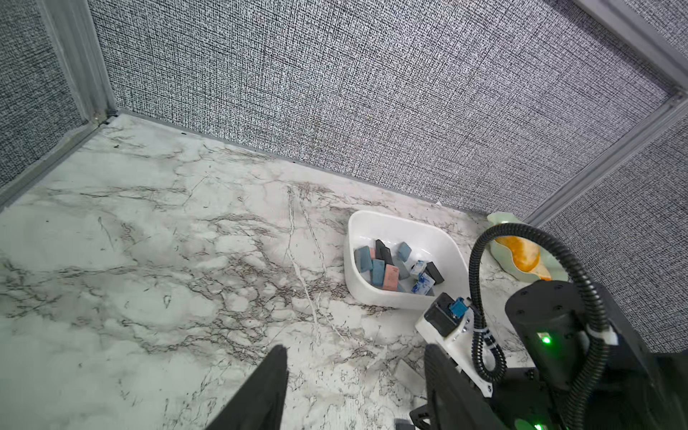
* **distance from camera to the spot at pixel column 145, row 121:** 47cm
* **the spot at pixel column 355, row 366 observed depth:** 33cm
* **the spot at pixel column 327, row 25 observed depth:** 44cm
* **the spot at pixel column 610, row 378 observed depth:** 17cm
* **the spot at pixel column 280, row 192 camera depth:** 49cm
* **straight-line distance the spot at pixel column 145, row 121 to the spot at pixel column 436, row 238:** 62cm
* **the spot at pixel column 436, row 238 distance from lens:** 51cm
